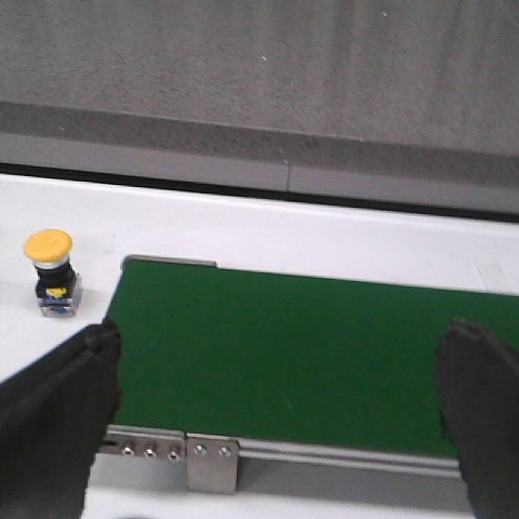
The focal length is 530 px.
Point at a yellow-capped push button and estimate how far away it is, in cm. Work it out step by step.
Location: (49, 245)
Opposite edges: (25, 246), (71, 246)
Size in pixels = 71 - 25 = 46 px
Physical size: about 3.7 cm
Distance = focal length * physical size / size in pixels = 530 * 3.7 / 46 = 42.6 cm
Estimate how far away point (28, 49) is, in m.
0.68
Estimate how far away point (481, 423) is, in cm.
9.6
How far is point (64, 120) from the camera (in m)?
0.59
